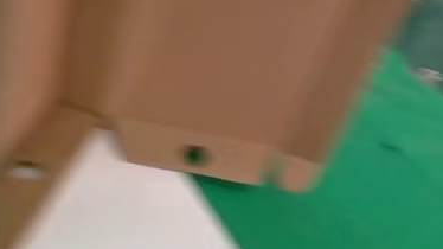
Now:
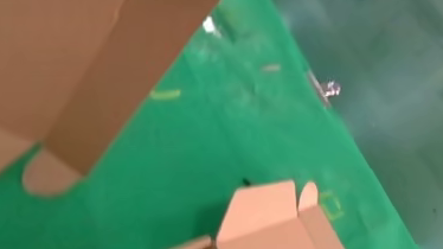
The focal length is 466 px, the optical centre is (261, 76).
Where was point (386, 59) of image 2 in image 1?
out of view
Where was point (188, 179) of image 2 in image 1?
[343, 149]
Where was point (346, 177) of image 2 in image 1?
out of view
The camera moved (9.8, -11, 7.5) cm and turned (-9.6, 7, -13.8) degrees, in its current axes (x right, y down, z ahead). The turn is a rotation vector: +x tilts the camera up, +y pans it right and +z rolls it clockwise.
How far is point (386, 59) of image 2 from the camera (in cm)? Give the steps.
Same point in image 1: out of view, so can't triangulate
Depth by eye ~ 318.4 cm
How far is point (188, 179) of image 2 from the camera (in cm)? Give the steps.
Same point in image 1: (343, 149)
Lens distortion: small
Without the rotation = (343, 149) rotated by (9.6, -7, 13.8) degrees = (275, 81)
Shift in y = 81 - 179 = -98 px
Pixels from centre = 81 - 76 = 5 px
Depth = (focal length * move down - pixels from centre * move ahead) / shift = (466 * (-11) - 5 * 7.5) / (-98) = (-5126 - 37.5) / (-98) = -5163.5 / (-98) = 52.7 cm
